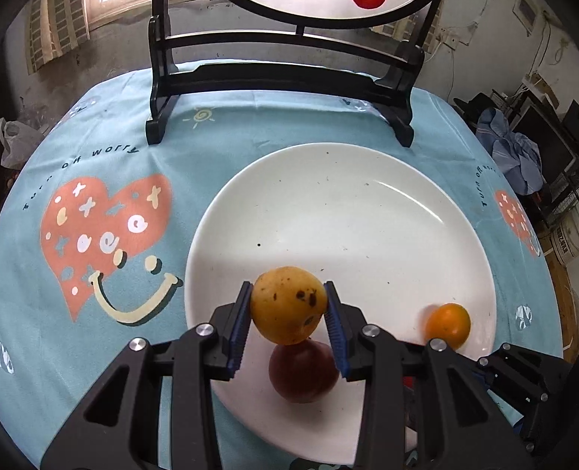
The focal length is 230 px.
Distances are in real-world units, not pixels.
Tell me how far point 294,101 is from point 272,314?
0.30m

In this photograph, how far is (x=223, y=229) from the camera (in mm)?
151

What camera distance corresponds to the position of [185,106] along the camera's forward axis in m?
0.26

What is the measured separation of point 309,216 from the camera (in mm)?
189

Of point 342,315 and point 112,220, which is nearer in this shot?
point 342,315

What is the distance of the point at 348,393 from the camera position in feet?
0.40

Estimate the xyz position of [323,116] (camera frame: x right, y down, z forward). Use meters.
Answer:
(0.047, -0.164, 0.285)

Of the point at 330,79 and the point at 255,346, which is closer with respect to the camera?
the point at 255,346

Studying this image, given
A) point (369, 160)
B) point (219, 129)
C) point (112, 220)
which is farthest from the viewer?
point (219, 129)

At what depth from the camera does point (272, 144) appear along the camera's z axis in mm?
231

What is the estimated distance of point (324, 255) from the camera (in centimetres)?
17.4

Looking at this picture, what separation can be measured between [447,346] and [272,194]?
0.16m

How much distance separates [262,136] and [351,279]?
17.7 centimetres

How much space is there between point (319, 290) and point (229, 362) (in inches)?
2.09

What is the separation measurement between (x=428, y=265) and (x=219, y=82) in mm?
317

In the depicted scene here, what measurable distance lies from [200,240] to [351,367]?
109mm

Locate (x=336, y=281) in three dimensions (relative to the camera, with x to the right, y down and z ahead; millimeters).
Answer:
(35, 34, 165)

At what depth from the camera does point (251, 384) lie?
110 mm

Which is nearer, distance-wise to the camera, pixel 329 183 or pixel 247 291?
pixel 247 291

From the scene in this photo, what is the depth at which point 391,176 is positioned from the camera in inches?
8.31

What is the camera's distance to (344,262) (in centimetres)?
17.4

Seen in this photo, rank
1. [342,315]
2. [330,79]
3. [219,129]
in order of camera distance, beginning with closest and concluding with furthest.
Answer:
1. [342,315]
2. [219,129]
3. [330,79]

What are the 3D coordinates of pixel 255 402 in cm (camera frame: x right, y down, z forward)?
(-1.8, 9.2, 10.0)
